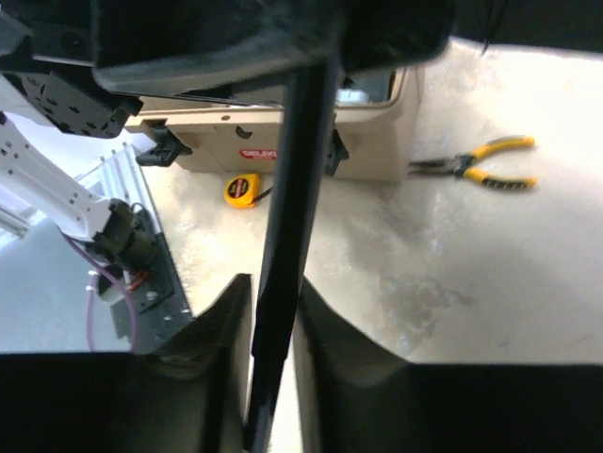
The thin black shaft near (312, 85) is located 4in from the end effector's fingertips.
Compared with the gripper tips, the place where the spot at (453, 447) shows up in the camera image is lower.
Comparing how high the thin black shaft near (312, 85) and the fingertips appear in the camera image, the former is higher.
